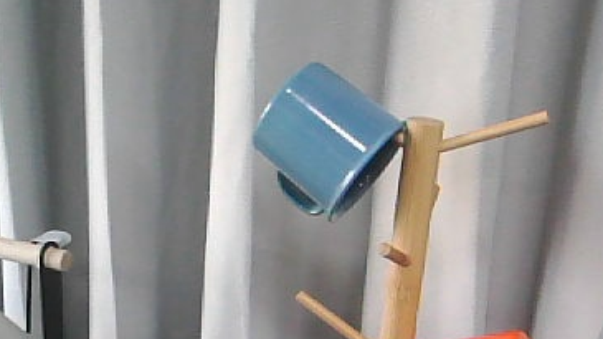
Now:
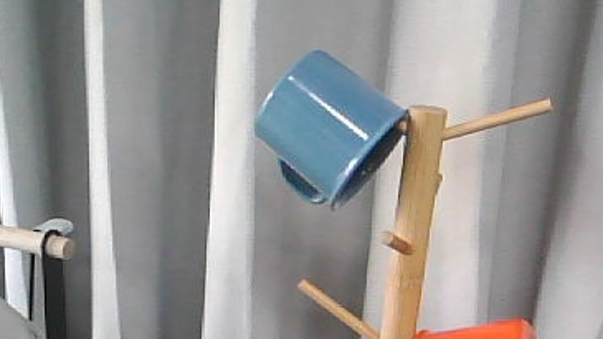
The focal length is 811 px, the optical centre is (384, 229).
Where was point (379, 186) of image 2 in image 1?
[376, 197]
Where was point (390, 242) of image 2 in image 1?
[388, 253]
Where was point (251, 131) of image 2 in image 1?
[250, 143]
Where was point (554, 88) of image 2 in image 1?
[551, 100]
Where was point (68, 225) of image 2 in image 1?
[66, 237]
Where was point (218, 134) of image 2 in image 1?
[217, 146]
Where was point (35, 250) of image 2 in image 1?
[33, 262]
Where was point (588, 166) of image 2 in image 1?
[586, 177]
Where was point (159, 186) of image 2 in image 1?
[157, 197]
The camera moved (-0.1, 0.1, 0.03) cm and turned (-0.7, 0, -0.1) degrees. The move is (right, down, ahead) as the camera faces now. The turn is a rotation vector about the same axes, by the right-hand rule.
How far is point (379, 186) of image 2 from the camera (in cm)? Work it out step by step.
In image 1: (376, 197)
Lens distortion: small
Corrected for the turn = (376, 197) rotated by (0.7, 0, 0.1) degrees = (376, 187)
Parallax in x = 376 - 379 = -3 px, too small to triangulate
Estimated depth ≈ 61.1 cm
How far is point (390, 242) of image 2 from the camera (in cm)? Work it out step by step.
In image 1: (388, 253)
Lens distortion: small
Corrected for the turn = (388, 253) rotated by (0.7, 0, 0.1) degrees = (388, 243)
Parallax in x = 388 - 390 = -2 px, too small to triangulate
Estimated depth ≈ 43.8 cm
